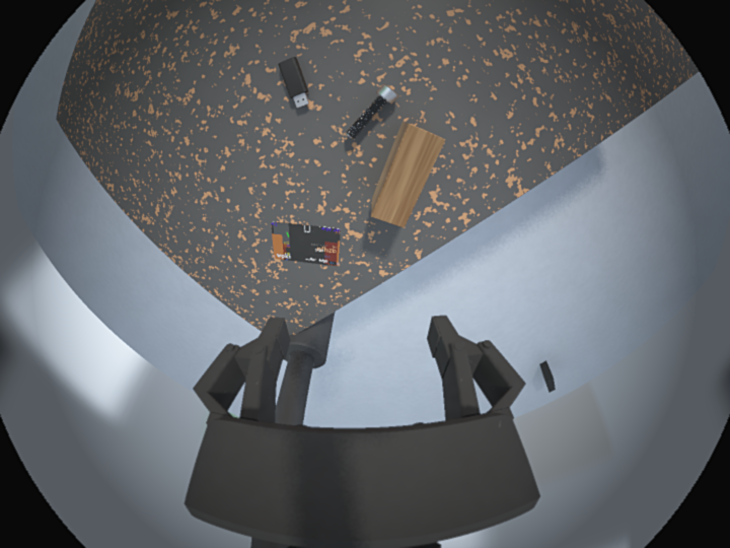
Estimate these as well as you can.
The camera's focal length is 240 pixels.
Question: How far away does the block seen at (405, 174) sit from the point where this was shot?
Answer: Approximately 18.6 cm.

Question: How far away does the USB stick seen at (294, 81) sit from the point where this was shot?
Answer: Approximately 16.9 cm.

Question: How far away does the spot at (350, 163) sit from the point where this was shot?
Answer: Approximately 23.0 cm.

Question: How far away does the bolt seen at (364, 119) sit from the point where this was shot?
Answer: Approximately 19.0 cm.

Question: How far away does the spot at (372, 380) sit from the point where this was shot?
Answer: Approximately 207.1 cm.

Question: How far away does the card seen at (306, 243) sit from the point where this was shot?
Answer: Approximately 29.0 cm.

